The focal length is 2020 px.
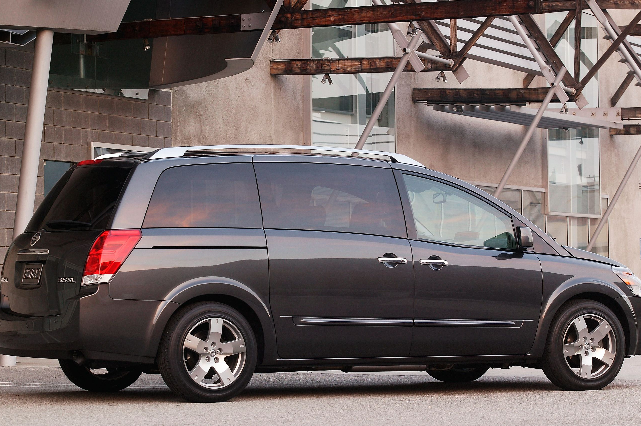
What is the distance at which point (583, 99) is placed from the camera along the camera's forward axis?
1525 inches

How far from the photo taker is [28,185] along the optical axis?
2170 centimetres

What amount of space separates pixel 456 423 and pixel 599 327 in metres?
4.52

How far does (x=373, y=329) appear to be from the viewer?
15607 millimetres

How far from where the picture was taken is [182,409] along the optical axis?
13.7 m

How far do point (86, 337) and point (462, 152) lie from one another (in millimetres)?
28865

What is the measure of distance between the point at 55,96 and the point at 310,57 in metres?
7.98

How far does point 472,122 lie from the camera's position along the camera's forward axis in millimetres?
42968

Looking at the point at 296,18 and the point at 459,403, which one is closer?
the point at 459,403

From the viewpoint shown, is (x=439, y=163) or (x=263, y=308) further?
(x=439, y=163)

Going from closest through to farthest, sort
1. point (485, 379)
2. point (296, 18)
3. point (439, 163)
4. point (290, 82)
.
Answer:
point (485, 379), point (296, 18), point (290, 82), point (439, 163)

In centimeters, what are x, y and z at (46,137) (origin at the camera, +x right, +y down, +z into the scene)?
(-370, -102, 2724)

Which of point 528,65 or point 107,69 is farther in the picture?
point 528,65

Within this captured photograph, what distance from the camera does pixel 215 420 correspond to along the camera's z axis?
41.9 feet

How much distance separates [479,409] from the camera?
14.2 metres

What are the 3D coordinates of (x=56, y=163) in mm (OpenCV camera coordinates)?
(-3621, -679, 27622)

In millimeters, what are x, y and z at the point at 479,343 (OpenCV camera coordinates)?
(1285, 1054, 16288)

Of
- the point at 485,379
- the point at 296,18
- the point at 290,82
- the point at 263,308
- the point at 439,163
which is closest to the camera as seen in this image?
the point at 263,308

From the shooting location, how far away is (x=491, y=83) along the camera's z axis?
43817 millimetres

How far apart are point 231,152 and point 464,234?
2269mm

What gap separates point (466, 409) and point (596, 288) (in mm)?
3156

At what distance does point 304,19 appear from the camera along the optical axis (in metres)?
26.4

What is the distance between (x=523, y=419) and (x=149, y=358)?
9.04 ft
